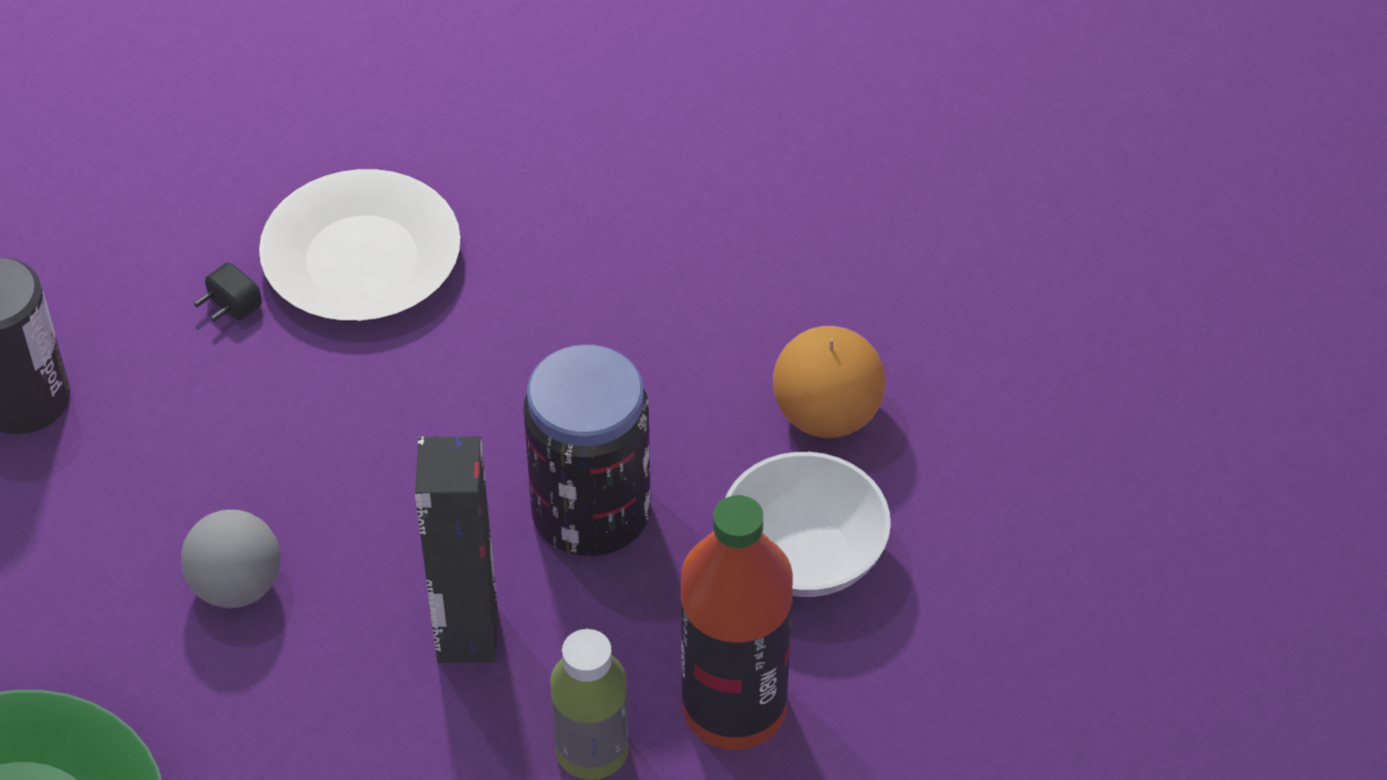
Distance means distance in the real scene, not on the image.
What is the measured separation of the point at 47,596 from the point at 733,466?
477 millimetres

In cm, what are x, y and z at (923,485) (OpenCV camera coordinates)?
(16.0, 6.6, 195.8)

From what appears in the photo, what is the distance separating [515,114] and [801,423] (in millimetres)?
390

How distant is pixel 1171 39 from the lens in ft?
7.310

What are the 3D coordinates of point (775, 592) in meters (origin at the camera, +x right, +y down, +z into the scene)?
(0.050, 0.123, 1.712)

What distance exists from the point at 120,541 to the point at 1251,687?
769 mm

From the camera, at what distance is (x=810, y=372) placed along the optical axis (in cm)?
193.4

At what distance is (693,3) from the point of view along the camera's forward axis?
225.3 centimetres

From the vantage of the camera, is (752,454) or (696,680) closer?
(696,680)

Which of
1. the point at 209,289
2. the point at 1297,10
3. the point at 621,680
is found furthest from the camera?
the point at 1297,10

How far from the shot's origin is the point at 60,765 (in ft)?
5.952

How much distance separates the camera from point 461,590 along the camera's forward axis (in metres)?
1.800

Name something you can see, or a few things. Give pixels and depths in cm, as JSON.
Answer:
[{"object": "ball", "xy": [230, 558], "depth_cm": 184.8}, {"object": "jar", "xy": [587, 449], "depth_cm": 182.5}]

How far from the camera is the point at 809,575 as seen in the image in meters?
1.907

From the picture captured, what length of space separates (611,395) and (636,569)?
14.6 cm

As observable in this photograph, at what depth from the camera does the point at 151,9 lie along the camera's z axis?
2248mm

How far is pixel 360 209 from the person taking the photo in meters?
2.108
